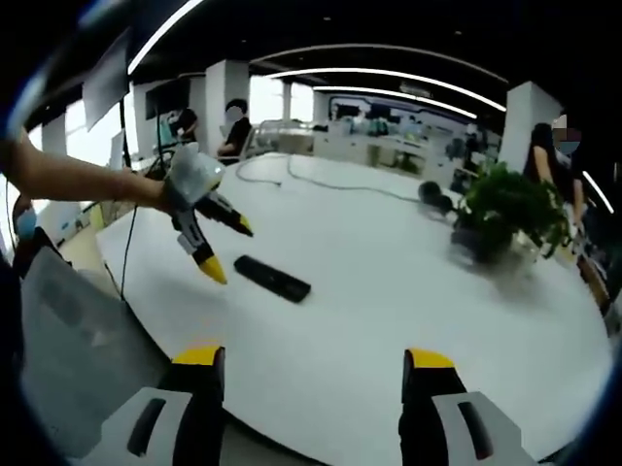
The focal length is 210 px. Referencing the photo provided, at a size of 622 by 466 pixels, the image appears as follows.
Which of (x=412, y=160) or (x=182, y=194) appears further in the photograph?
(x=412, y=160)

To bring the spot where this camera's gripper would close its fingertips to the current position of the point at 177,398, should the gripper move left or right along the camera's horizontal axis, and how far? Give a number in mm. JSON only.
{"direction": "left", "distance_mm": 64}

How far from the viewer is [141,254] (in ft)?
1.242

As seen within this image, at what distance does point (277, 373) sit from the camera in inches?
8.49

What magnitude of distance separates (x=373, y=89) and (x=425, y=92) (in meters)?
1.420

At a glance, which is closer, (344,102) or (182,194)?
(182,194)

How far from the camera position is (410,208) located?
24.31 inches

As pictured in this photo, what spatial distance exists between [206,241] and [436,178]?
2.672 meters

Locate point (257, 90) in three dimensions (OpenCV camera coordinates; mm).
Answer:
(-1243, -3614, 3531)

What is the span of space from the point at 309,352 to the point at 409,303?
0.184 metres

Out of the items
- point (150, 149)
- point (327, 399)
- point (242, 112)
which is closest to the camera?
point (327, 399)

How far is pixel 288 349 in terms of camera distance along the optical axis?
0.245 m

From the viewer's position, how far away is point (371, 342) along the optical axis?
0.832 ft

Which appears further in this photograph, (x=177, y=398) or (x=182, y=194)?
(x=182, y=194)

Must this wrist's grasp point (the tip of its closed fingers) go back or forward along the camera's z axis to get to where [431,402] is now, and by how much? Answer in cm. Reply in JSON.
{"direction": "back", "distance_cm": 7.6}

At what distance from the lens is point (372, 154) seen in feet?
8.496

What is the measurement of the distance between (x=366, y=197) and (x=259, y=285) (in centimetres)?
48.6

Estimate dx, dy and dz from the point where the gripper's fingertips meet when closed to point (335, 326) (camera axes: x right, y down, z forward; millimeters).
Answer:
(23, 55, 148)

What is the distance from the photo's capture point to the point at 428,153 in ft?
6.776

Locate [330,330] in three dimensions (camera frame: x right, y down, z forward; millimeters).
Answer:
(27, 114, 270)

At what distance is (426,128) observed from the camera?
4.136 metres

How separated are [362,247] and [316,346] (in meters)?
0.247

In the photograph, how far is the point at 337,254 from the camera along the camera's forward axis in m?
0.408

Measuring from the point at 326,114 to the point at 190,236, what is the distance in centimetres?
613.7

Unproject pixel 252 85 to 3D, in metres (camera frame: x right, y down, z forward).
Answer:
(-1.325, -3.646, 3.364)

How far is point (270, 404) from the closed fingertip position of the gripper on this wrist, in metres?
0.145

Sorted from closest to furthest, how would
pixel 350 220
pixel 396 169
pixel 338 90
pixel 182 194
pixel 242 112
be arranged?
pixel 182 194 → pixel 350 220 → pixel 242 112 → pixel 396 169 → pixel 338 90
